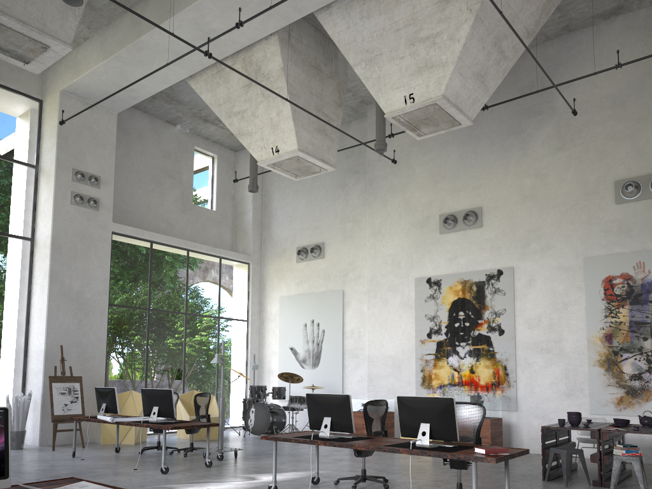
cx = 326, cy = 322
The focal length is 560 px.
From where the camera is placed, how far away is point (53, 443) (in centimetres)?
1107

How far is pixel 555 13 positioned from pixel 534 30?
6.75 ft

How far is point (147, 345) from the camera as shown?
45.7 feet

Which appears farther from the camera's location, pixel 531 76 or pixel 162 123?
pixel 162 123

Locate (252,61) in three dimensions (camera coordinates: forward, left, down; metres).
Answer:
(10.90, 1.43, -5.09)

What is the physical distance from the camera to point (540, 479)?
8.27 meters

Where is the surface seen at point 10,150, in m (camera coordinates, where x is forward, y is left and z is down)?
(29.92, 16.88, -9.19)

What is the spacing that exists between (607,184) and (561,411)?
449cm

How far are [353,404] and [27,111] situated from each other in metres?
32.3

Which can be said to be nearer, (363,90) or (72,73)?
(72,73)

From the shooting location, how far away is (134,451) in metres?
11.1

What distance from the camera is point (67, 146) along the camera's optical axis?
41.1 ft

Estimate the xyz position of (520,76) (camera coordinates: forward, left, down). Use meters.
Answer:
(12.07, -4.20, -5.30)

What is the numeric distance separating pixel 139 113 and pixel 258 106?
5516 mm

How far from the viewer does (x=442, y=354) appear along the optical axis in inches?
498

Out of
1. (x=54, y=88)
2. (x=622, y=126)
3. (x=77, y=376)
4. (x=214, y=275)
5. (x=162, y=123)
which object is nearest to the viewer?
(x=622, y=126)

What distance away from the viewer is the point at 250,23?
10075 mm

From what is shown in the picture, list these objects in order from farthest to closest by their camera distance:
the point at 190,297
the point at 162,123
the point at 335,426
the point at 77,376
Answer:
the point at 190,297 > the point at 162,123 > the point at 77,376 > the point at 335,426

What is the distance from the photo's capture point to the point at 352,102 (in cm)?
1442

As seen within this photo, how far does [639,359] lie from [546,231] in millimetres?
3073

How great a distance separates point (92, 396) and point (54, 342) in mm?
1491

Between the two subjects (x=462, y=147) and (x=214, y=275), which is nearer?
(x=462, y=147)

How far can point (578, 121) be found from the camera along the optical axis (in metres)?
11.2
